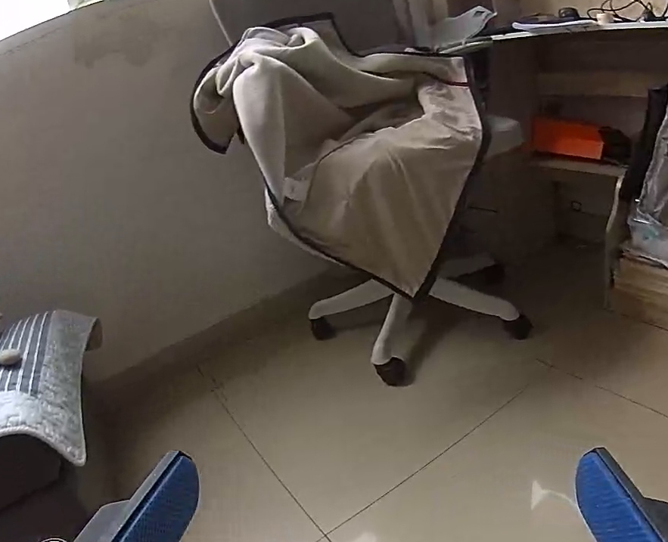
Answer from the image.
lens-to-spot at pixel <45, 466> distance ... 0.554 metres
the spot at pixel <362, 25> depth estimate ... 1.162 metres
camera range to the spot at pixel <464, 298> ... 1.084 metres
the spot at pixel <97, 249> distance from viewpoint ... 1.118 metres
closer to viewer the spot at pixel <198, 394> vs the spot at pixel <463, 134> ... the spot at pixel <463, 134>
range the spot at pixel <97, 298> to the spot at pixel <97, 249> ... 0.128 metres
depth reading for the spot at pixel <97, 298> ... 1.138 metres
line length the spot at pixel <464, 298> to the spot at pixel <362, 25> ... 0.790 metres
